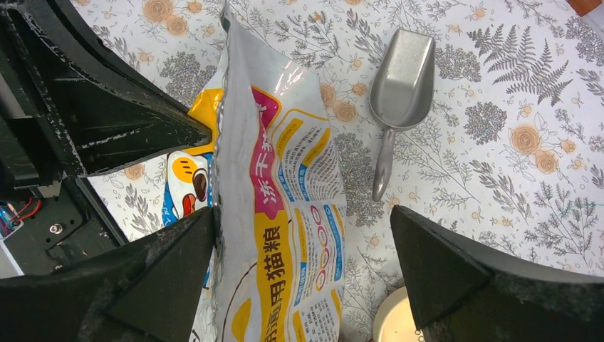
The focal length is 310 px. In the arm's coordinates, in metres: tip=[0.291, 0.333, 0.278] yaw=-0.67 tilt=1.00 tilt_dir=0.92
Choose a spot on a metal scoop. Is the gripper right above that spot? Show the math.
Metal scoop: pixel (403, 83)
Where the gripper would land: (312, 213)
Offset right in the image ≈ 0.129 m
Offset up in the image ≈ 0.181 m
Image right, in the arm's axes = (cos(yaw), sin(yaw)) = (cos(-0.67), sin(-0.67)) = (0.784, -0.621)
Image up, in the arm's axes = (-sin(yaw), cos(yaw)) = (0.621, 0.784)
Move = offset right · image right + offset up · image up = 0.129 · (0.784, -0.621) + 0.181 · (0.621, 0.784) = (0.214, 0.062) m
Goal = tip + move = (0.291, 0.333) + (0.214, 0.062) = (0.505, 0.395) m
Distance to move = √(0.214² + 0.062²) = 0.223 m
Lined up (within 0.02 m)? 0.223 ≥ 0.02, so no
